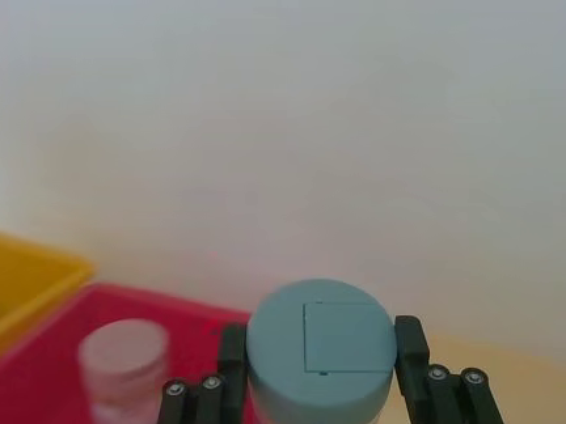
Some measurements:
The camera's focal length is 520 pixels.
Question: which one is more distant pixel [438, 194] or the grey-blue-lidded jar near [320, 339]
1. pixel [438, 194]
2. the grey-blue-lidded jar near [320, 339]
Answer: 1. pixel [438, 194]

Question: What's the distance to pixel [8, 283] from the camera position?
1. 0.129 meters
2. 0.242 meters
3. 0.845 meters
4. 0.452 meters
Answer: 4. 0.452 meters

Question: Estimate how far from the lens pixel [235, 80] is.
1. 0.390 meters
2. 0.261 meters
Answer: 1. 0.390 meters

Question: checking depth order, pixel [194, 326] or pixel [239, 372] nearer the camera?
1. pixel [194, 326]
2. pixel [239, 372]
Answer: 2. pixel [239, 372]

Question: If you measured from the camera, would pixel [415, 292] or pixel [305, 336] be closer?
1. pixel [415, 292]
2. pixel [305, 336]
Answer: 2. pixel [305, 336]

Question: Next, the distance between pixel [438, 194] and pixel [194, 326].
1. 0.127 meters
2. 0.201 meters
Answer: 2. 0.201 meters

